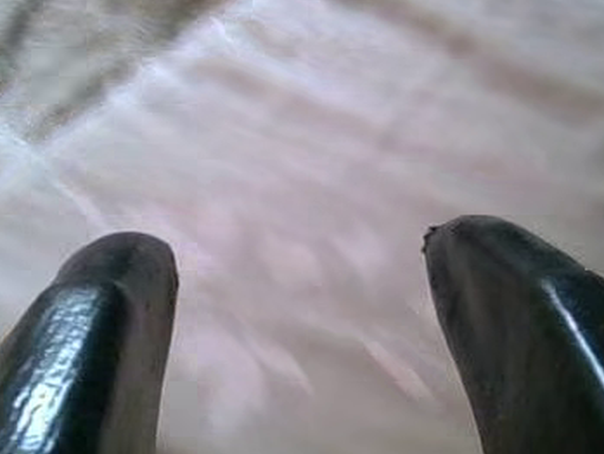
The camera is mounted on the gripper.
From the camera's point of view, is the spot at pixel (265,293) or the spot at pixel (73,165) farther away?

The spot at pixel (73,165).

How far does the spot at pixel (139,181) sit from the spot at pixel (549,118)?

205 millimetres.

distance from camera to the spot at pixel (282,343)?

273 millimetres.

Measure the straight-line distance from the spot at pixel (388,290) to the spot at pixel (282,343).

49 millimetres.

